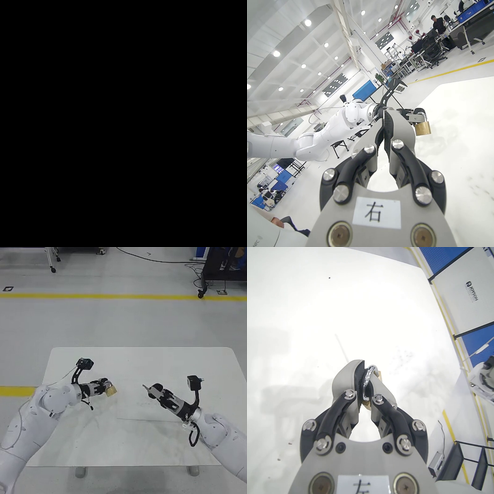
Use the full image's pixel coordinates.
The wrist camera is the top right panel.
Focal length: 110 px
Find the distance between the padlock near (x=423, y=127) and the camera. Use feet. 1.0 feet
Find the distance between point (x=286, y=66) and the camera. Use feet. 11.4 feet
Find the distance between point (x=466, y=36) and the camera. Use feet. 6.9 feet
